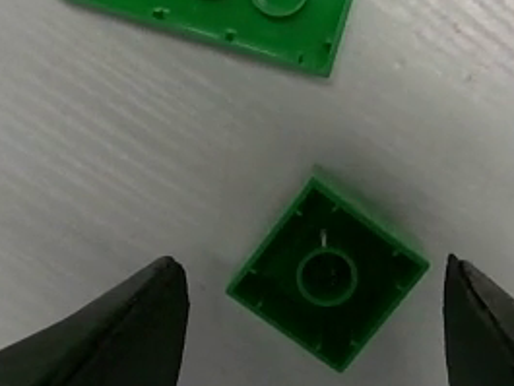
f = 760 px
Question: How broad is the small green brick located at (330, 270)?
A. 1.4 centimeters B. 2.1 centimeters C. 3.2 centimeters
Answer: C

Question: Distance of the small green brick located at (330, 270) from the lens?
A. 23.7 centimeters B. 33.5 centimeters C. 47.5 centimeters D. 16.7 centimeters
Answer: D

